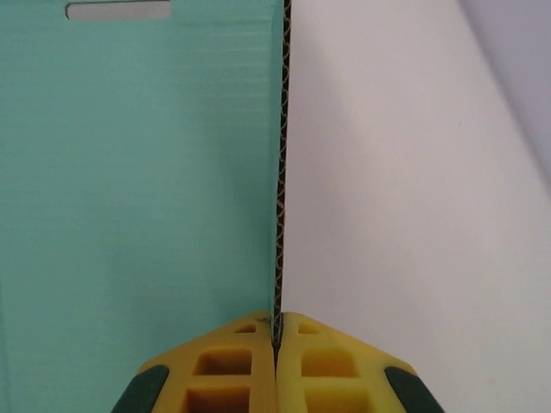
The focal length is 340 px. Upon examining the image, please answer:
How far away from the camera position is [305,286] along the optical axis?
214 millimetres

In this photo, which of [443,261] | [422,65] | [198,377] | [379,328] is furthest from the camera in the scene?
[422,65]

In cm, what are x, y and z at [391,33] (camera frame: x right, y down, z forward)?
(10.6, -16.0, 30.9)

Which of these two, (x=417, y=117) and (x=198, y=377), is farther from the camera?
(x=417, y=117)

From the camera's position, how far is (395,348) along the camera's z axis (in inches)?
9.31

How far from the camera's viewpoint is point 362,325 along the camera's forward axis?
228 mm

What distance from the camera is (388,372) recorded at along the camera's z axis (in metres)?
0.06

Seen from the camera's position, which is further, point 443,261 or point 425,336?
point 443,261

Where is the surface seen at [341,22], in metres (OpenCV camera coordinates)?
(0.054, -0.155, 0.281)

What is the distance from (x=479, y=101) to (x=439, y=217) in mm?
157

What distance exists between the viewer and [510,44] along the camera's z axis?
38.2cm

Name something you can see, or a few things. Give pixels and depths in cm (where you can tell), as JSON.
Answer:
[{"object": "paper box", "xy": [138, 190]}, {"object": "table", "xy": [387, 190], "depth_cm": 26.5}]

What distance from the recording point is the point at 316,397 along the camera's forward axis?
2.33 inches

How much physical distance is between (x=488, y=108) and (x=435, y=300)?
22.9 cm

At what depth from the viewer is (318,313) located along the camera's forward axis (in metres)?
0.21

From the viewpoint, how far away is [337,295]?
0.22 m

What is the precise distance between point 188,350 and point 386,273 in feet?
0.67

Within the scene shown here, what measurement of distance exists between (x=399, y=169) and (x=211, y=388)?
9.94 inches
